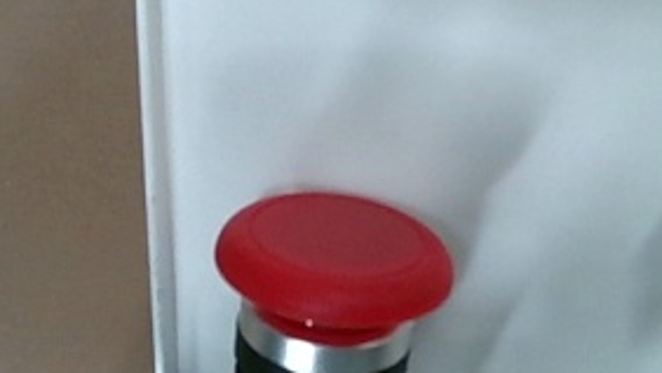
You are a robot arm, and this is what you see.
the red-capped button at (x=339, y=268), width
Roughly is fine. 0.03 m.
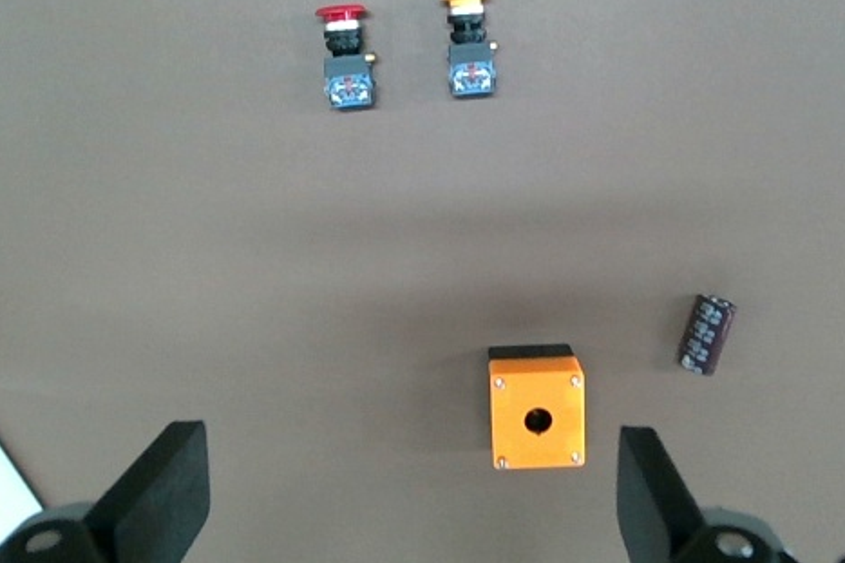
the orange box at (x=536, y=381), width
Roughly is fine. 0.07 m.
